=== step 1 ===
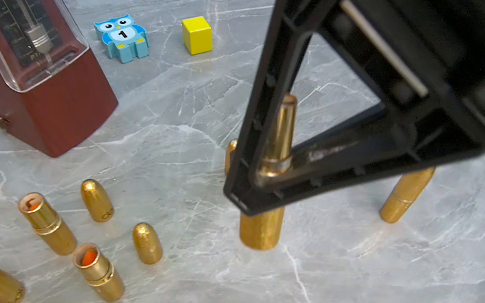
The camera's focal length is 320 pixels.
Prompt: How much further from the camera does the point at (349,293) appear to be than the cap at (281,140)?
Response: 12.9 cm.

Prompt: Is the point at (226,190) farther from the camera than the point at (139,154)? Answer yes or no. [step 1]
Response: No.

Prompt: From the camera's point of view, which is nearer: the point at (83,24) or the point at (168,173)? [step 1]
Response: The point at (168,173).

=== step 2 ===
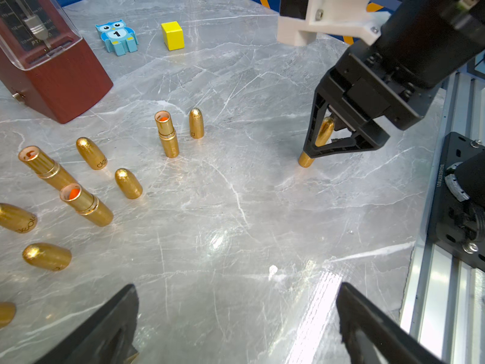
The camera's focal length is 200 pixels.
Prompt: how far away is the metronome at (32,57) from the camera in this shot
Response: 21.5 cm.

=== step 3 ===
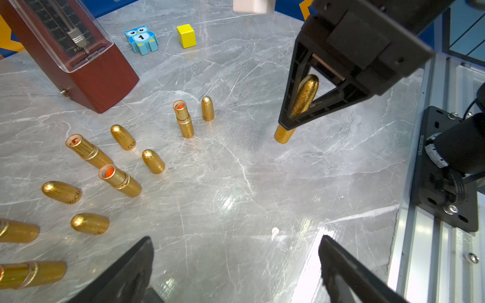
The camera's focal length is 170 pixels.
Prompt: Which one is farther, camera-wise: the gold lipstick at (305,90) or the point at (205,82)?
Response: The point at (205,82).

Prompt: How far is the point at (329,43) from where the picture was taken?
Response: 11.8 cm.

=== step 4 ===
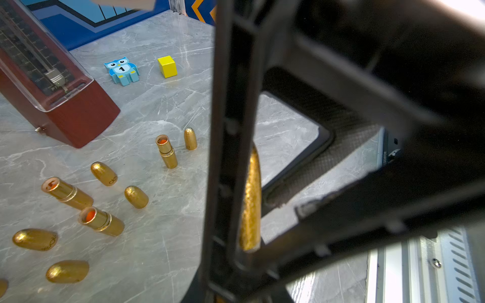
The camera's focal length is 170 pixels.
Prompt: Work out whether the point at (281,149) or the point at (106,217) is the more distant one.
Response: The point at (281,149).

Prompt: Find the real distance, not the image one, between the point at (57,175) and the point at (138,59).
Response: 29.8 cm.

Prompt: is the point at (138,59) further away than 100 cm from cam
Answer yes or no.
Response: No.

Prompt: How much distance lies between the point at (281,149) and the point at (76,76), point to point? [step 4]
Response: 33.1 cm.

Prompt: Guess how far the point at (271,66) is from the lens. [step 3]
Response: 35.6 cm.

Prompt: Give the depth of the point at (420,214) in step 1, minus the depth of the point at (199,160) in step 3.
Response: 4.9 cm.

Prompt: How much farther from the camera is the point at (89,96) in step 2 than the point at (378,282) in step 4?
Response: 6.6 cm.

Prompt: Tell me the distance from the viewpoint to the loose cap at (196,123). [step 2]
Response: 25.9 cm.

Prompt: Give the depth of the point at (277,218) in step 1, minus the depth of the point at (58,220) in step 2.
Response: -8.0 cm.

